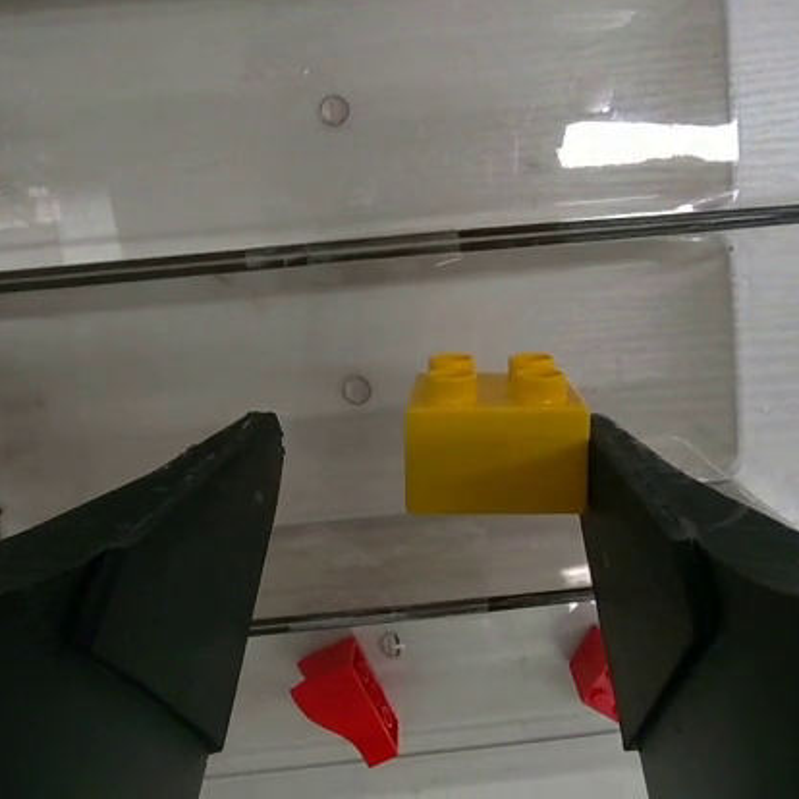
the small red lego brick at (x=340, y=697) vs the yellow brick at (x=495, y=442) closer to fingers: The yellow brick
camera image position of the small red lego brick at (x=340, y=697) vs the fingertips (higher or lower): Lower
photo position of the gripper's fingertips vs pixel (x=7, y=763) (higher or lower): Higher
